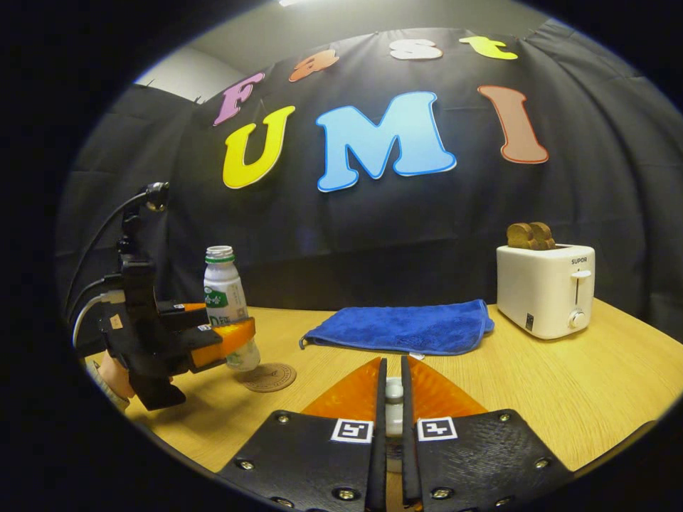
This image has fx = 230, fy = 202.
distance from camera to the round brown coaster @ 268,377 (cm): 30
sensor-to-blue cloth towel @ 400,328 distance (cm): 41
3D dist the white toaster @ 548,290 to the surface at 356,356 (cm): 34
the white toaster @ 548,290 depth (cm): 23
the surface at 474,116 observed depth (cm): 47
farther from camera (the surface at 415,109 vs the surface at 356,356): surface at 415,109
deeper object, the surface at 413,401 vs the surface at 483,299: surface at 483,299
